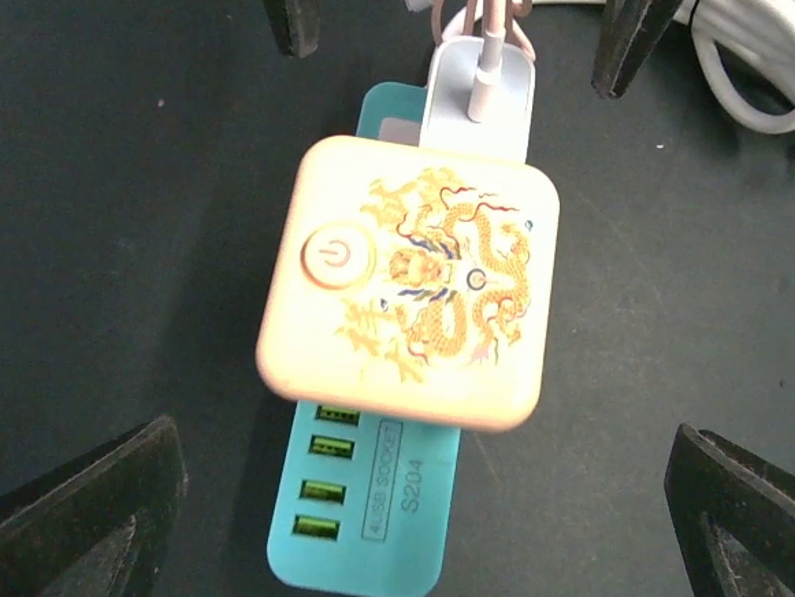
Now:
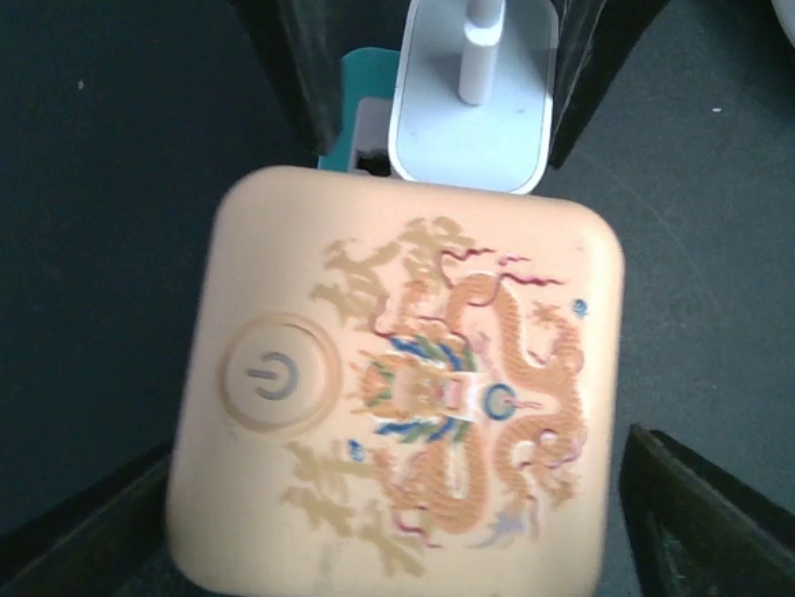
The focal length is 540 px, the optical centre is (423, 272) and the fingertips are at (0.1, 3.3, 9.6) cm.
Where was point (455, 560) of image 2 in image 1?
[444, 375]
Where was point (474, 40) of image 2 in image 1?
[481, 80]
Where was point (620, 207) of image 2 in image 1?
[582, 216]
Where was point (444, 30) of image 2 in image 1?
[459, 74]
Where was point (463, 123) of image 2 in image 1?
[469, 131]
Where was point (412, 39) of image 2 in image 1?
[437, 77]
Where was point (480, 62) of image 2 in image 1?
[485, 95]
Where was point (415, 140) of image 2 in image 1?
[436, 137]
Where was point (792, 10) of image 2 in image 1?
[716, 73]
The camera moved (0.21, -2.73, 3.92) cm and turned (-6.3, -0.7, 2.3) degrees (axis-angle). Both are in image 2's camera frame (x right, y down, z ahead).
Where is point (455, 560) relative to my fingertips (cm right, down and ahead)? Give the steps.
In image 1: (444, 375)
Lens distortion: small
With the camera's turn undone = (444, 375) rotated by (6.3, 0.7, -2.3) degrees = (453, 314)
Disparity in y = 314 − 560 = -246 px
Pixels from centre = 314 − 272 = 42 px
Depth = (focal length × move down − pixels from centre × move ahead) ÷ disparity = (540 × (-2.73) − 42 × 3.92) ÷ (-246) = (-1474.2 − 164.64) ÷ (-246) = -1638.84 ÷ (-246) = 6.7 cm
Right of the camera = (x − centre x) × depth ÷ focal length = (455 − 423) × 6.7 ÷ 540 = 0.4 cm
Down from the camera = (y − centre y) × depth ÷ focal length = (560 − 272) × 6.7 ÷ 540 = 3.6 cm
Offset = (right, down, depth) − fingertips = (0.4, 3.6, 6.7) − (0.1, 3.3, 9.6) = (0.3, 0.3, -2.9) cm
Would closing now pinch that exact spot? maybe
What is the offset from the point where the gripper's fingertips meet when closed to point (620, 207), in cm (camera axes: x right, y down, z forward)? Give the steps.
In image 1: (582, 216)
Lens distortion: small
With the camera's turn undone = (582, 216) rotated by (6.3, 0.7, -2.3) degrees = (589, 148)
Disparity in y = 148 − 207 = -59 px
Pixels from centre = 148 − 272 = -124 px
Depth = (focal length × move down − pixels from centre × move ahead) ÷ disparity = (540 × (-2.73) − (-124) × 3.92) ÷ (-59) = (-1474.2 − (-486.08)) ÷ (-59) = -988.12 ÷ (-59) = 16.7 cm
Right of the camera = (x − centre x) × depth ÷ focal length = (620 − 423) × 16.7 ÷ 540 = 6.1 cm
Down from the camera = (y − centre y) × depth ÷ focal length = (207 − 272) × 16.7 ÷ 540 = -2.0 cm
Offset = (right, down, depth) − fingertips = (6.1, -2.0, 16.7) − (0.1, 3.3, 9.6) = (6.0, -5.3, 7.1) cm
Would closing now pinch that exact spot? no
